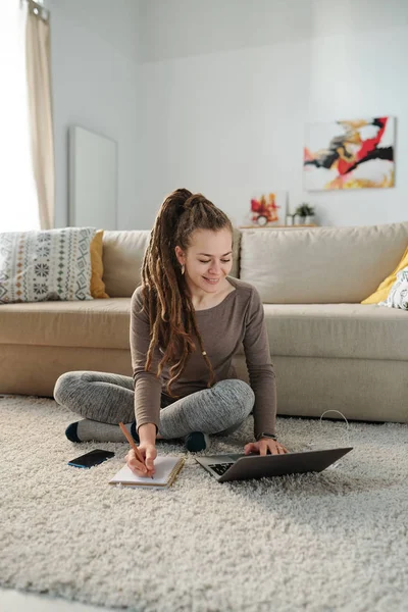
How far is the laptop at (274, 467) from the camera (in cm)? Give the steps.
Edge pixels: (195, 460), (350, 450)
True size parallel to the image plane ≈ 36.0 cm
Size in the image = √((350 − 195)² + (460 − 450)²) = 155 px
Focal length ≈ 580 px
Distance = focal length × true size / size in the image = 580 × 36.0 / 155 = 134.7 cm
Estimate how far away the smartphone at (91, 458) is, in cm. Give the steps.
Edge pixels: (68, 464), (114, 453)
True size parallel to the image plane ≈ 12.9 cm
Size in the image = √((114 − 68)² + (464 − 453)²) = 47 px
Distance = focal length × true size / size in the image = 580 × 12.9 / 47 = 159.2 cm
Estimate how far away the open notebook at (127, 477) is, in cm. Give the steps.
Edge pixels: (109, 483), (184, 456)
True size parallel to the image plane ≈ 18.8 cm
Size in the image = √((184 − 109)² + (483 − 456)²) = 80 px
Distance = focal length × true size / size in the image = 580 × 18.8 / 80 = 136.3 cm
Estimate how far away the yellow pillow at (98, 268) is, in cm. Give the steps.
Edge pixels: (96, 231), (101, 299)
True size parallel to the image plane ≈ 34.7 cm
Size in the image = √((101 − 96)² + (299 − 231)²) = 68 px
Distance = focal length × true size / size in the image = 580 × 34.7 / 68 = 296.0 cm
